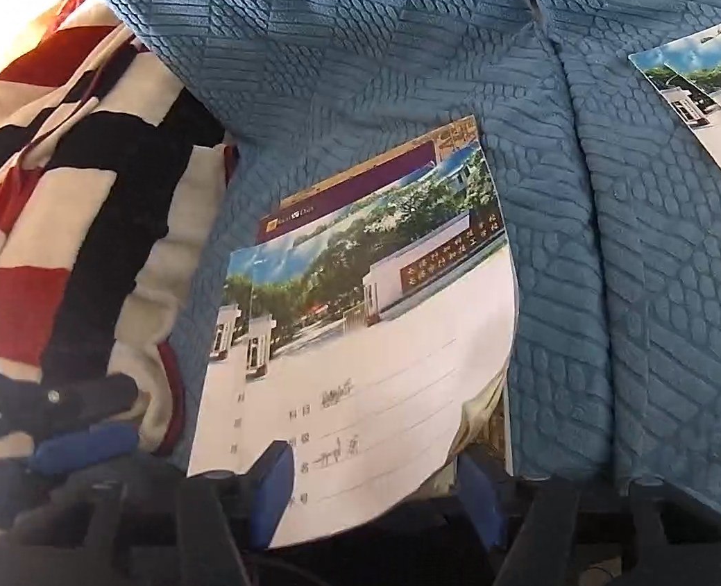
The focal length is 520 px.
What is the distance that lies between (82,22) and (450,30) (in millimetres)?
496

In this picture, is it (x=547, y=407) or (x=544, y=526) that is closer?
(x=544, y=526)

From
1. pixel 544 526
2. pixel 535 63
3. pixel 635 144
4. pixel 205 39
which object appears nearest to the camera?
pixel 544 526

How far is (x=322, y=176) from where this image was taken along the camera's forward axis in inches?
17.48

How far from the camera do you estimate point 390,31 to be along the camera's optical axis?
41.1 cm

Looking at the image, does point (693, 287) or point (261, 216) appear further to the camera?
point (261, 216)

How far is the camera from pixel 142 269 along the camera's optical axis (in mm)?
458

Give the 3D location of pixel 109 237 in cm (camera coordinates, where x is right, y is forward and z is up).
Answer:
(-23.3, 43.9, 5.5)

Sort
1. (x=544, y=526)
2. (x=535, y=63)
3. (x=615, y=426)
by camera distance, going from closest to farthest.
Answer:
(x=544, y=526) < (x=615, y=426) < (x=535, y=63)

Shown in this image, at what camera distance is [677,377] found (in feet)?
0.69

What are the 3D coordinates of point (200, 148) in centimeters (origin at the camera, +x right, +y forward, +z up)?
(-17.5, 53.2, 16.1)

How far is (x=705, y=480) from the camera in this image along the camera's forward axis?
178 mm

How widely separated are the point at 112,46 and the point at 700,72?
0.59m

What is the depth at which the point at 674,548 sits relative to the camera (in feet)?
0.18

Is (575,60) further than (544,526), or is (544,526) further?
(575,60)

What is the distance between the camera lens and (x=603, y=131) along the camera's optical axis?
0.30 m

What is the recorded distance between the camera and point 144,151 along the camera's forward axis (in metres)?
0.48

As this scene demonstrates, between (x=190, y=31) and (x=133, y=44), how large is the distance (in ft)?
0.41

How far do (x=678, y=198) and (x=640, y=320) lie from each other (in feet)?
0.25

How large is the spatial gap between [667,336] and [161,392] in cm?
37.7

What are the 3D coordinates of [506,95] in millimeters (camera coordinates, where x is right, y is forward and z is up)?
(109, 361, 151)

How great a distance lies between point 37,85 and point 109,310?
38.7cm

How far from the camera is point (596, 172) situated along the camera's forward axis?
288 millimetres
